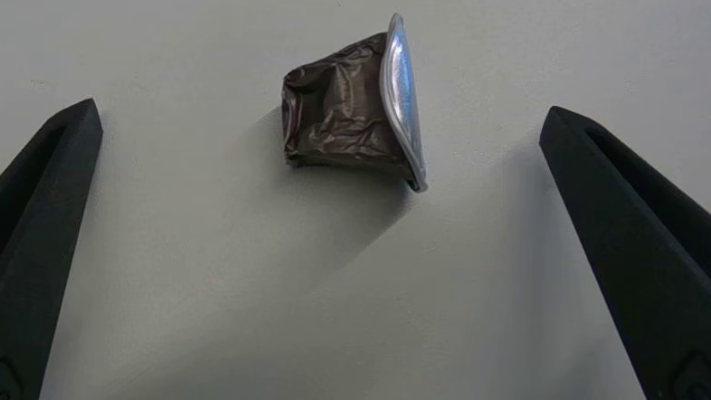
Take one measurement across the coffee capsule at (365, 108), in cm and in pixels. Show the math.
Real size ≈ 2.7 cm
Endpoints: (282, 120), (416, 102)
Apparent size = sqrt((416 - 282)^2 + (120 - 102)^2) = 135 px
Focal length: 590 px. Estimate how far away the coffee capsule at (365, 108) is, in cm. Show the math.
Depth = focal length * real size / apparent size = 590 * 2.7 / 135 = 11.8 cm
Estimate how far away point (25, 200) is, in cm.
9.3
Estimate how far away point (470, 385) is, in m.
0.117
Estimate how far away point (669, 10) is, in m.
0.147
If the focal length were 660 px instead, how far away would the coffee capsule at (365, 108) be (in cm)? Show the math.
Depth = focal length * real size / apparent size = 660 * 2.7 / 135 = 13.2 cm
